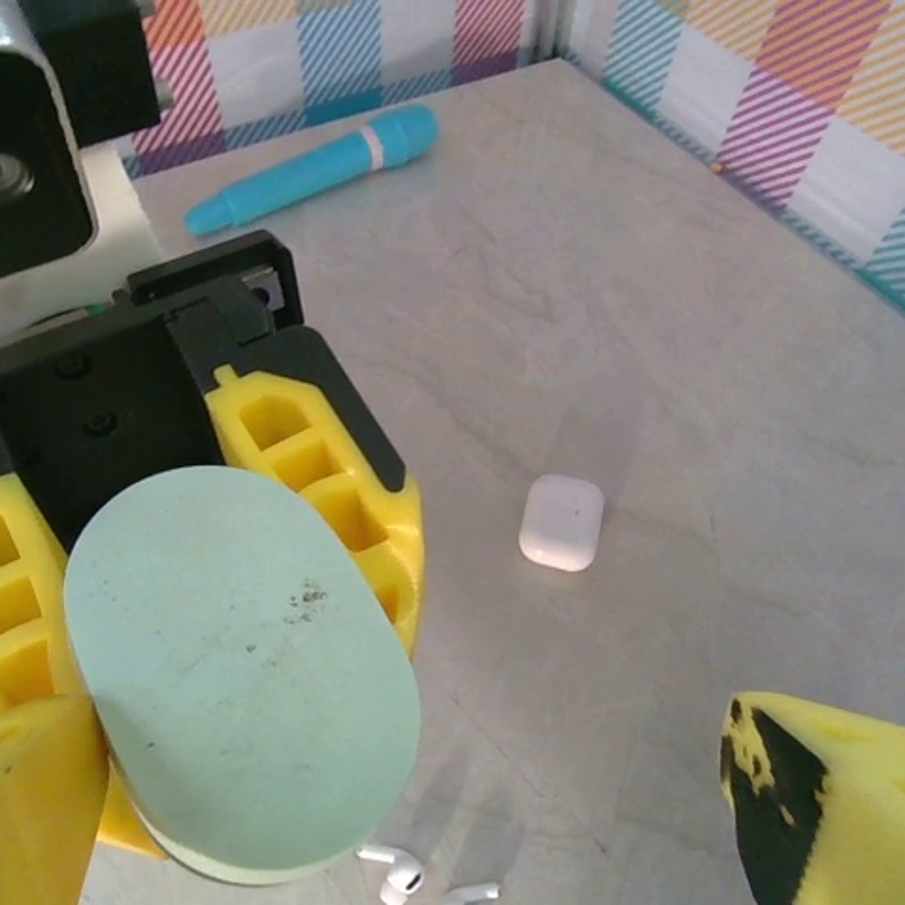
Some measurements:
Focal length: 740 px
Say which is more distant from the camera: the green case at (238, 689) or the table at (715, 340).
The table, by depth.
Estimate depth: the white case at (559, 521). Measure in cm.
Approximately 42.9 cm.
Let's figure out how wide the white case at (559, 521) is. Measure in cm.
Looks like 4.4 cm.
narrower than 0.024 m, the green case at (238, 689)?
no
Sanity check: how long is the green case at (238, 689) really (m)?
I'd say 0.054 m.
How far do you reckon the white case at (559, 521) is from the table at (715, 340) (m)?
Around 0.218 m, point to point.
